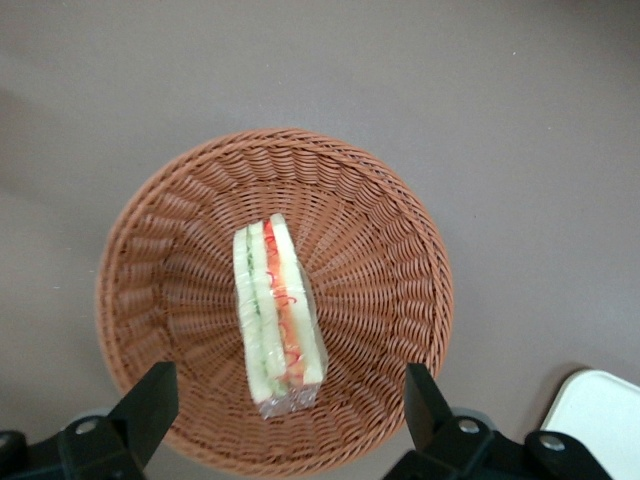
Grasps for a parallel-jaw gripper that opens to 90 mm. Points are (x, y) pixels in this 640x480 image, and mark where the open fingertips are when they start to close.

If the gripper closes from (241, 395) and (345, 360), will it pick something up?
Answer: Yes

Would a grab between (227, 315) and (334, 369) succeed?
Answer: No

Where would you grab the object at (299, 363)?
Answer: [[225, 364], [337, 321]]

